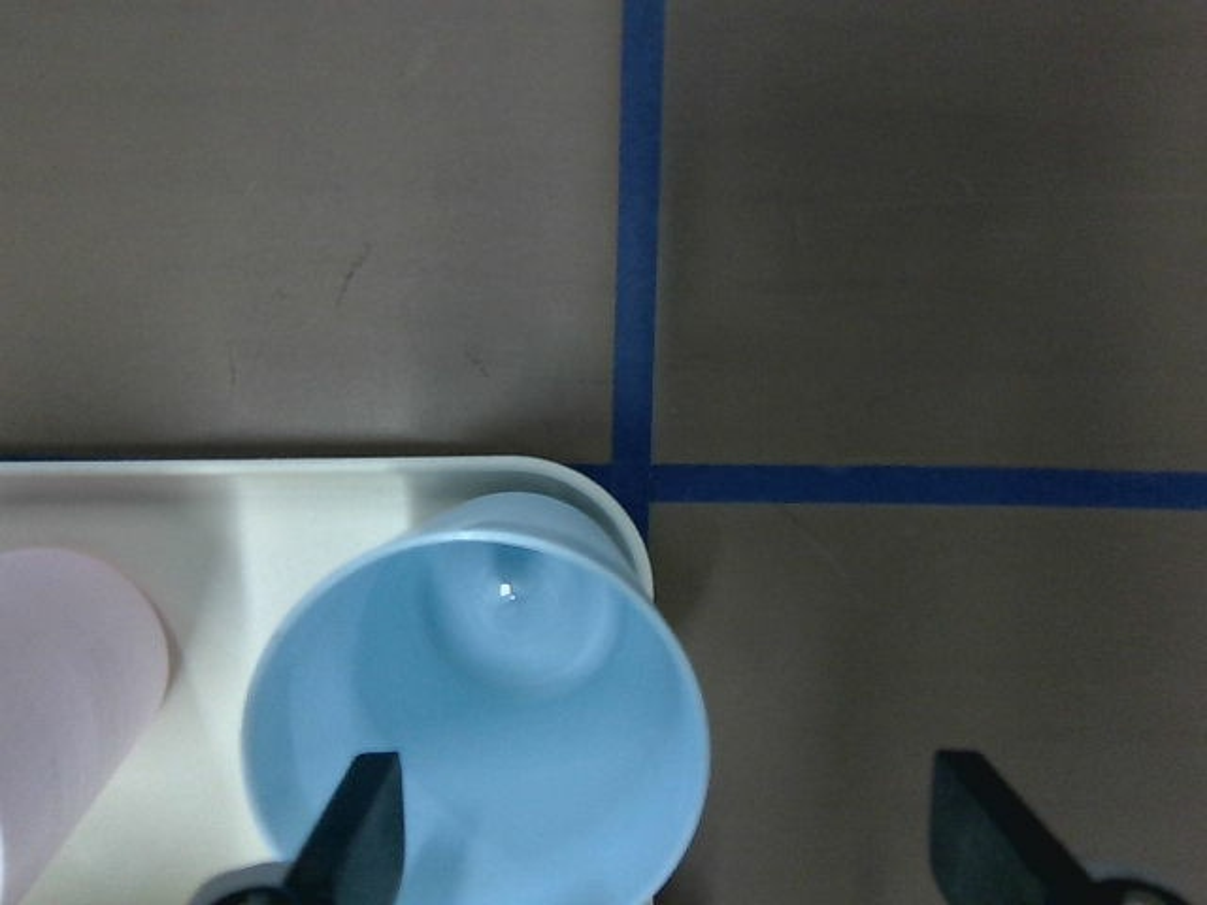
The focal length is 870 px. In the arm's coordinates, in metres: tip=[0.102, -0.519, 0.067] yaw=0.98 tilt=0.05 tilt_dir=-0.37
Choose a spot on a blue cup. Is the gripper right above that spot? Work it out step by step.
Blue cup: at (496, 649)
Spot straight below the gripper: (675, 769)
Offset right in the image ≈ -0.040 m
Offset up in the image ≈ -0.001 m
Image right, in the arm's axes = (cos(yaw), sin(yaw)) = (cos(0.98), sin(0.98)) = (0.557, 0.830)
Image up, in the arm's axes = (-sin(yaw), cos(yaw)) = (-0.830, 0.557)
Move = offset right * image right + offset up * image up = -0.040 * (0.557, 0.830) + (-0.001) * (-0.830, 0.557) = (-0.021, -0.034) m
Target = tip + move = (0.102, -0.519) + (-0.021, -0.034) = (0.081, -0.553) m
Length of the move = sqrt((-0.021)^2 + (-0.034)^2) = 0.040 m
Lined up (within 0.02 m)? 0.040 >= 0.02, so no
